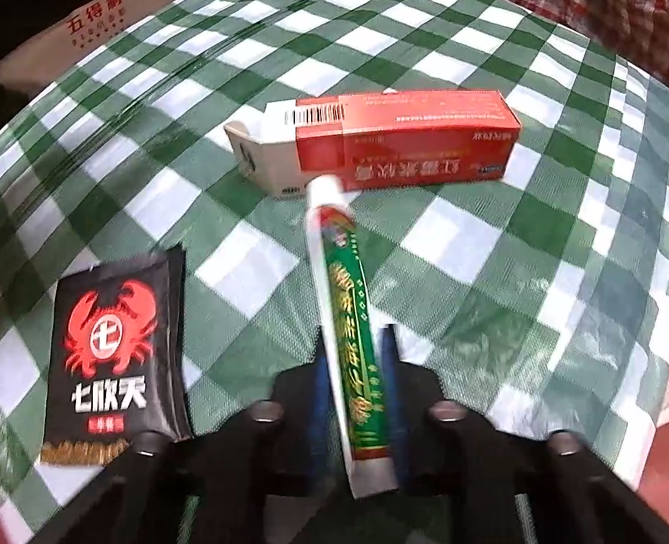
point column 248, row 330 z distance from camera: 0.135 m.
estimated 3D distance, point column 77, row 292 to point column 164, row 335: 0.056 m.
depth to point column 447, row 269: 0.141 m.
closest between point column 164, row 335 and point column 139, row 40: Point column 164, row 335.
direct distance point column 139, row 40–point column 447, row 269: 0.322 m.
